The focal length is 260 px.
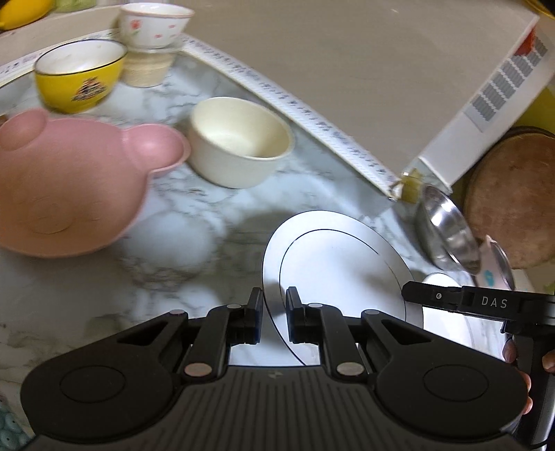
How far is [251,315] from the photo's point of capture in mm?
103

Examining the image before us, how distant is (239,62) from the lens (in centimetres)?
31.7

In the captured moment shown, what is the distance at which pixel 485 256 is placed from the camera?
0.407 meters

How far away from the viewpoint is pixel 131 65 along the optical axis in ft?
0.907

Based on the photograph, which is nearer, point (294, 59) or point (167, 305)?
point (167, 305)

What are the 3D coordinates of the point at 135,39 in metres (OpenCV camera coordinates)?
(-0.186, -0.255, 0.238)

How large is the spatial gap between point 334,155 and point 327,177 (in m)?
0.035

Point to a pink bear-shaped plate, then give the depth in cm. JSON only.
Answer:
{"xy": [66, 194], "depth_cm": 18.4}

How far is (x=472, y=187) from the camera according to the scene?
43.5 centimetres

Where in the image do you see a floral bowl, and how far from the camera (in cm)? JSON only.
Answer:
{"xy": [154, 24], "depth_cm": 22.5}

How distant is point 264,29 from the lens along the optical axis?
0.268 meters

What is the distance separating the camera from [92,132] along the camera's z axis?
207mm

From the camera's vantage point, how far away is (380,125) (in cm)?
27.8

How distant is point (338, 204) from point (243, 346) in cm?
22.7

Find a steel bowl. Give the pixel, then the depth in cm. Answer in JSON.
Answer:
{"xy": [447, 232], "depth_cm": 43.2}

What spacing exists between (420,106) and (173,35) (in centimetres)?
33.2

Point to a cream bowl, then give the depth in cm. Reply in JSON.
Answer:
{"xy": [239, 160], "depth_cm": 23.0}

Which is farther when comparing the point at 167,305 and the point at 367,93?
the point at 367,93

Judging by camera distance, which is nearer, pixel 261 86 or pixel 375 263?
pixel 375 263

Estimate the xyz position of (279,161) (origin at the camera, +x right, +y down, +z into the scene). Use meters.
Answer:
(0.005, -0.069, 0.253)

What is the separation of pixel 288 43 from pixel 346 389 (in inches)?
13.85

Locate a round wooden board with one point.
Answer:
(513, 194)

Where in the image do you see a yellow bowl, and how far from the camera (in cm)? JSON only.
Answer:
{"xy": [79, 74], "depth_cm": 17.8}
